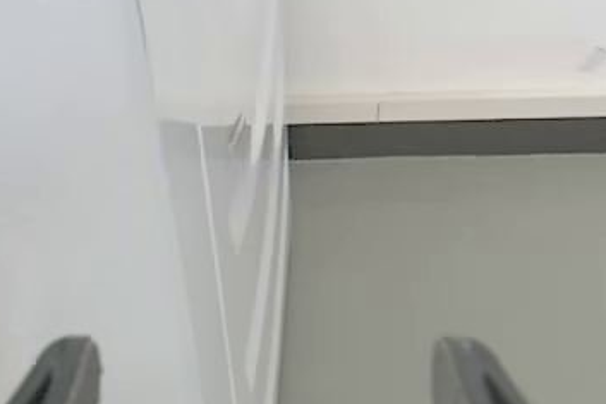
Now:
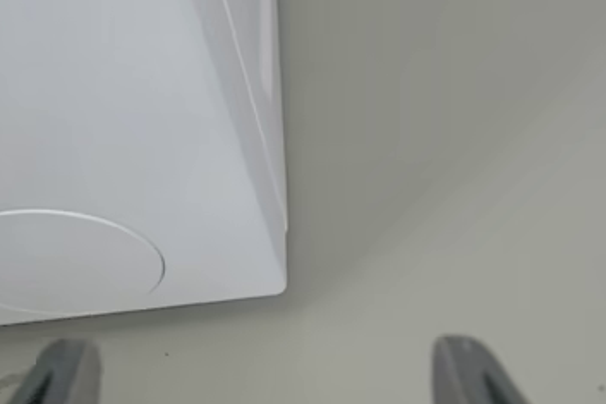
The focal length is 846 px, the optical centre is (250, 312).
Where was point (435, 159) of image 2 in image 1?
out of view
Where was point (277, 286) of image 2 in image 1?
out of view
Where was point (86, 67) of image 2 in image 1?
out of view
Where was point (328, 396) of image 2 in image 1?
out of view
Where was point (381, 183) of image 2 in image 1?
out of view
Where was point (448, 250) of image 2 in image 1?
out of view
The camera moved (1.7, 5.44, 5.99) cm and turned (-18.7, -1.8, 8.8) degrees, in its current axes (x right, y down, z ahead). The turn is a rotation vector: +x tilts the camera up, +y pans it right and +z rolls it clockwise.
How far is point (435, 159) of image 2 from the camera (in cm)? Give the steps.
Match in image 1: out of view, so can't triangulate
Depth by eye ~ 52.8 cm
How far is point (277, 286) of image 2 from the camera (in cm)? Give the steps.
Match in image 1: out of view, so can't triangulate
Depth by eye ~ 46.7 cm
